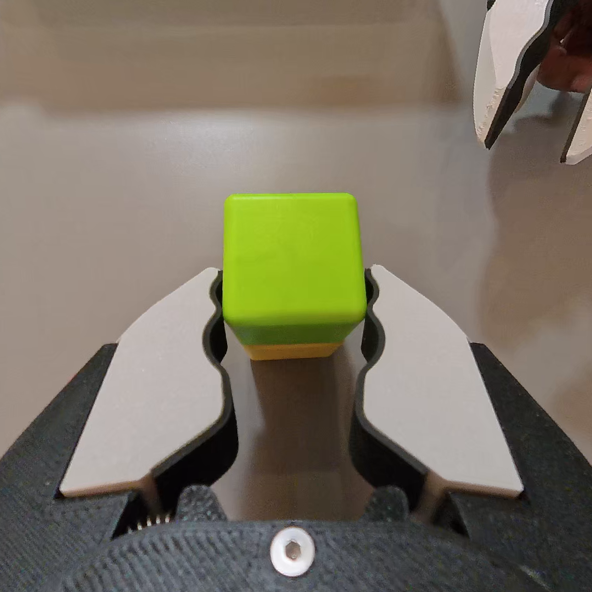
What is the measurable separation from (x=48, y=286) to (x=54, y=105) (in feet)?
0.370

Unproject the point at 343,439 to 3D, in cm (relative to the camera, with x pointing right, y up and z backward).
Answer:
(2.2, -6.8, -17.4)

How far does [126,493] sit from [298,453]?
0.121m

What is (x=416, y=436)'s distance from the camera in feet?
0.227

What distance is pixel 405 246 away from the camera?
0.203 metres

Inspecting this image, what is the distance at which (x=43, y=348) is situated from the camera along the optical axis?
18.0cm

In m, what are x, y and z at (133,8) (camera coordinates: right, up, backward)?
(-0.106, 0.186, -0.244)

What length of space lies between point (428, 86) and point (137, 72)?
0.181 metres

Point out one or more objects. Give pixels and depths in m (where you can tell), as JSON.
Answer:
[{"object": "yellow cube", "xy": [292, 351]}, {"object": "lime-green cube", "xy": [290, 260], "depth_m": 0.109}]

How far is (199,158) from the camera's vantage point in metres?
0.214

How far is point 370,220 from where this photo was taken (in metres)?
0.207

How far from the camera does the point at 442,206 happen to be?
8.31 inches

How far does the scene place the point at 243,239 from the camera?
0.360 ft

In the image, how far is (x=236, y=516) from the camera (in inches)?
6.40
